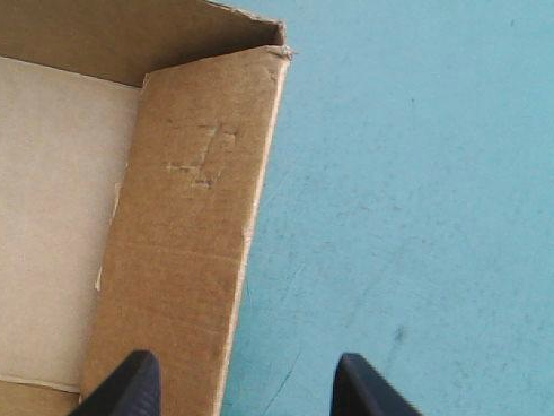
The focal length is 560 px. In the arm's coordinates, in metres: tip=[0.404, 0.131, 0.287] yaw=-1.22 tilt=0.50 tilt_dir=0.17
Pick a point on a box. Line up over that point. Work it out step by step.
Box: at (34, 266)
Where the gripper would land: (221, 363)
Error right in the picture ≈ -0.095 m
Error up in the picture ≈ 0.041 m
Picture right, in the arm's axes = (cos(yaw), sin(yaw)) = (cos(-1.22), sin(-1.22)) = (0.344, -0.939)
Picture up, in the arm's axes = (-sin(yaw), cos(yaw)) = (0.939, 0.344)
Move = error right × picture right + error up × picture up = -0.095 × (0.344, -0.939) + 0.041 × (0.939, 0.344) = (0.006, 0.103) m
New position = tip + move = (0.404, 0.131) + (0.006, 0.103) = (0.410, 0.234) m
Distance to move = √(0.006² + 0.103²) = 0.103 m
Lined up before moving (within 0.02 m)? 0.103 ≥ 0.02, so no
